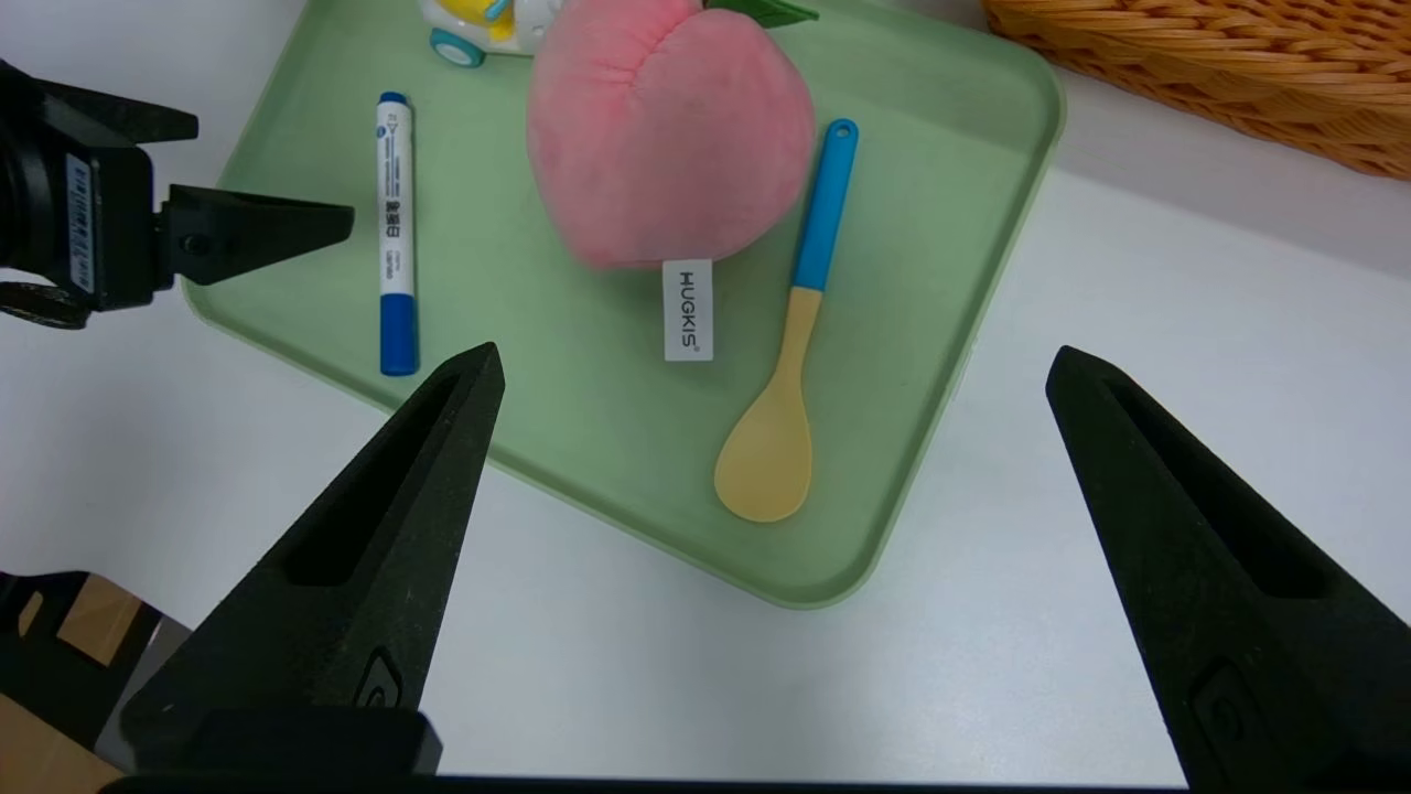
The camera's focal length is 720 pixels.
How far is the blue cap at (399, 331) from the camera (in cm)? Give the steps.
Physical size ≈ 4.0 cm
Edge pixels: (399, 293), (399, 376)
Size in the image = 376 − 293 = 83 px
Depth = focal length × physical size / size in the image = 720 × 4.0 / 83 = 34.7 cm
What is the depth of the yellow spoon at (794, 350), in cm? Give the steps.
Physical size ≈ 18.1 cm
Edge pixels: (752, 520), (851, 121)
Size in the image = √((851 − 752)² + (520 − 121)²) = 411 px
Depth = focal length × physical size / size in the image = 720 × 18.1 / 411 = 31.7 cm
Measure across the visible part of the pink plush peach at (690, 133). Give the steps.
Physical size ≈ 11.3 cm
Edge pixels: (528, 133), (814, 133)
Size in the image = 814 − 528 = 286 px
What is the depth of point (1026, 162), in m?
0.32
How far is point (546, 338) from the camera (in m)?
0.34
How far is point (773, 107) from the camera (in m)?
0.26
